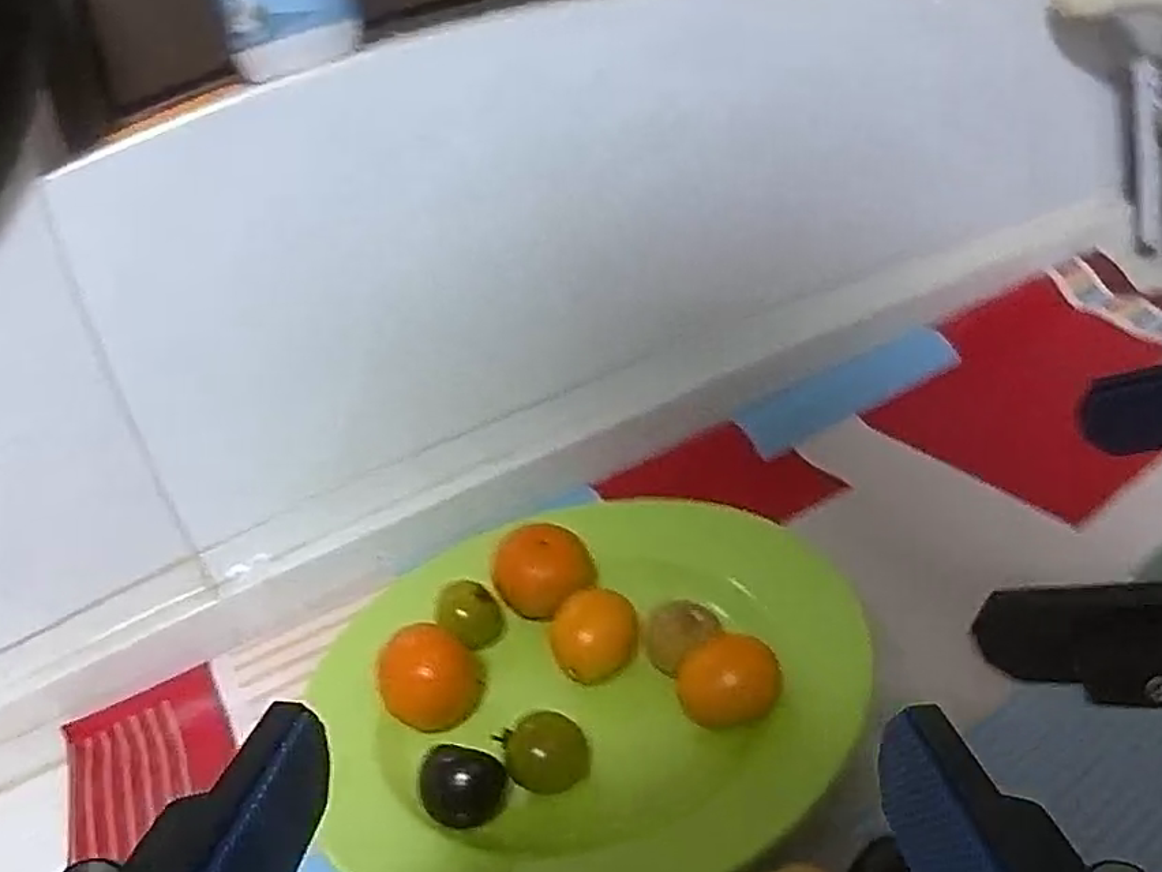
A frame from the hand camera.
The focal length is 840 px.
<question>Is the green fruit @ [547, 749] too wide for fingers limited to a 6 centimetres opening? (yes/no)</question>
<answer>No</answer>
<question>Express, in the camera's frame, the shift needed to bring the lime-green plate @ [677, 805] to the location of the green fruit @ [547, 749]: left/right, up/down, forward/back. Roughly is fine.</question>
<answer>4 centimetres left; 2 centimetres up; 1 centimetre forward</answer>
